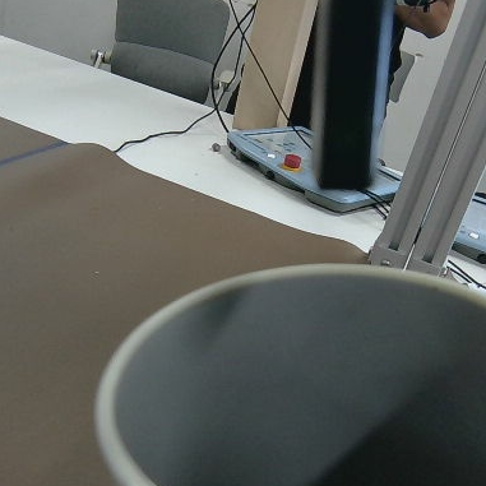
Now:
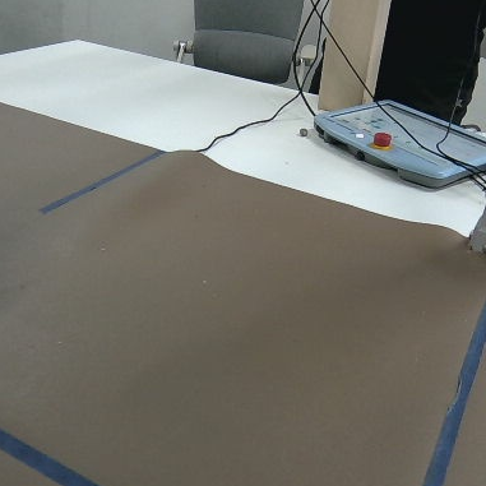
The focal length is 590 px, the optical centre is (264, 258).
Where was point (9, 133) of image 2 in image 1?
out of view
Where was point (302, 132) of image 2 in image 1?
[215, 147]
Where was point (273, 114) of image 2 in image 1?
[187, 126]
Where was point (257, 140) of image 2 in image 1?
[167, 149]
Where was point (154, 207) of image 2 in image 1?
[50, 195]
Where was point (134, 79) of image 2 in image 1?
[44, 76]
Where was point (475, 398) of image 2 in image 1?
hidden
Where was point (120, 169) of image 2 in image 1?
[17, 154]
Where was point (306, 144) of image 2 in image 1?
[218, 159]
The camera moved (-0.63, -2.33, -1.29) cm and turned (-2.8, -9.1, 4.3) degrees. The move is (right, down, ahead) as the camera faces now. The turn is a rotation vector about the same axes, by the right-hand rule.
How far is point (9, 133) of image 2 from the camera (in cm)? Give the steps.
Same point in image 1: out of view, so can't triangulate
Depth ≈ 71.1 cm
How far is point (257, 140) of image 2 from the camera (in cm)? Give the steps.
Same point in image 1: (167, 149)
Lens distortion: small
With the camera's turn undone = (167, 149) rotated by (2.8, 9.1, -4.3) degrees = (252, 125)
Parallax in y = 125 - 140 = -15 px
Pixels from centre = 125 - 258 = -133 px
Depth = (focal length · move down - pixels from centre · move ahead) / parallax = (590 · (-2.33) - (-133) · (-1.29)) / (-15) = (-1374.7 - 171.57) / (-15) = -1546.27 / (-15) = 103.1 cm
